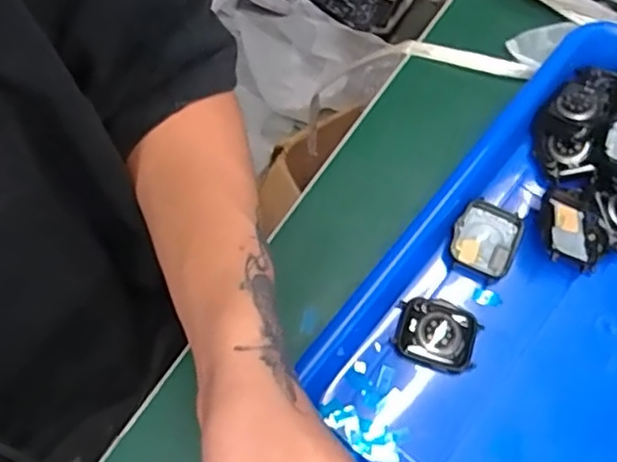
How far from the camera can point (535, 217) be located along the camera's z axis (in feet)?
1.229

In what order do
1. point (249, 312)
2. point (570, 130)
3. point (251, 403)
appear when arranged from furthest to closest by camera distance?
point (570, 130) → point (249, 312) → point (251, 403)

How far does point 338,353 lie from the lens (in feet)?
1.177

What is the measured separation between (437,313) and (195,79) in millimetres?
192

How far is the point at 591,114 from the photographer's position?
0.375 m

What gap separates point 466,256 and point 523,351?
0.209 feet

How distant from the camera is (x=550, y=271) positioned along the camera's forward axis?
0.369m

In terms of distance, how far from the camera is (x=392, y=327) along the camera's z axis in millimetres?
362

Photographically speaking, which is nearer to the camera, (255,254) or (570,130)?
(255,254)

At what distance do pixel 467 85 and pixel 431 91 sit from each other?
2.4cm

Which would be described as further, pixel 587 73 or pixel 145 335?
pixel 145 335

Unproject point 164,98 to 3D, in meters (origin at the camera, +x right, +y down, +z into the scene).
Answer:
(-0.081, -0.075, 0.349)

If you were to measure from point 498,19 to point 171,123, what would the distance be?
0.781 ft

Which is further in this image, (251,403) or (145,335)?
(145,335)

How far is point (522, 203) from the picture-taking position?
14.84 inches

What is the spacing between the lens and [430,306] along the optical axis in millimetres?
356

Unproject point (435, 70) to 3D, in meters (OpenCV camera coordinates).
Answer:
(0.087, -0.110, 0.421)

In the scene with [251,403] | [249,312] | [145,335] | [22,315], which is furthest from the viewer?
[145,335]

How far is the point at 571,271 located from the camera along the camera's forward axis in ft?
1.200

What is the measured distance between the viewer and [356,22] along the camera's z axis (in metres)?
1.065

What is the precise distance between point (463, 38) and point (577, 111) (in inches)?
3.61

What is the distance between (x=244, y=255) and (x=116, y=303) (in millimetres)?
161

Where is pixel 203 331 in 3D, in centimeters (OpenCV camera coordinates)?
(-4.7, 4.5, 27.6)
